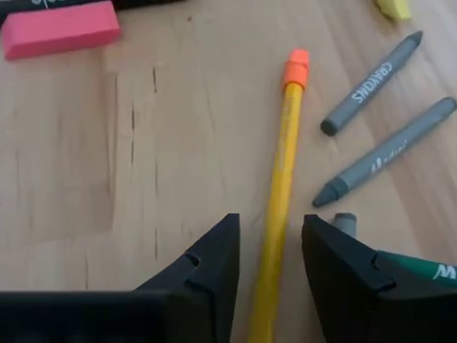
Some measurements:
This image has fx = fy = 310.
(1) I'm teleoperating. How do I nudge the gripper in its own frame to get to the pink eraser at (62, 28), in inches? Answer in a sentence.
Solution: Move 3.6 in to the left, 2.7 in up and 2.1 in forward.
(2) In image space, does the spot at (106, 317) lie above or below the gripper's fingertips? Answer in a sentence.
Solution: The spot at (106, 317) appears below the gripper's fingertips in the photo.
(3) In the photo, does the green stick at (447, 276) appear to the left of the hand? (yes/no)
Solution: no
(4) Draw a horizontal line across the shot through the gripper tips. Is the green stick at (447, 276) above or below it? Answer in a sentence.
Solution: In the shot, the green stick at (447, 276) is below the gripper tips.
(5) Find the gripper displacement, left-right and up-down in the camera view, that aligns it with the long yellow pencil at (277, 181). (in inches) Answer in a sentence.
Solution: In the wrist camera view, aligning the jaws with the long yellow pencil at (277, 181) takes a move of 0.1 in to the right and 0.5 in up.
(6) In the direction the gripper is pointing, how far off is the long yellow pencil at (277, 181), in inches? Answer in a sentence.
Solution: Along where the gripper points, the separation between its tips and the long yellow pencil at (277, 181) is 0.5 in.
